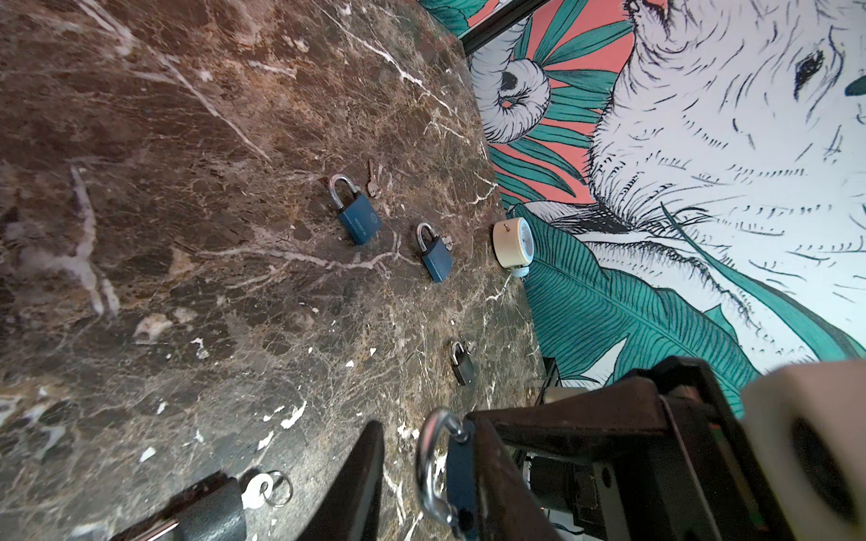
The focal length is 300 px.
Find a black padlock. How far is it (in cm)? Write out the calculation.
Pixel: (461, 363)
Edge pixels: (453, 344), (470, 385)
Span in the image = sqrt((470 - 453)^2 + (385 - 344)^2) = 44 px
Physical span ≈ 5.5 cm
Depth = focal length * physical span / span in the image = 300 * 5.5 / 44 = 37.5 cm
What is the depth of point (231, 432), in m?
0.18
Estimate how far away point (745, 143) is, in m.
0.50
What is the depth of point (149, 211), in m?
0.17
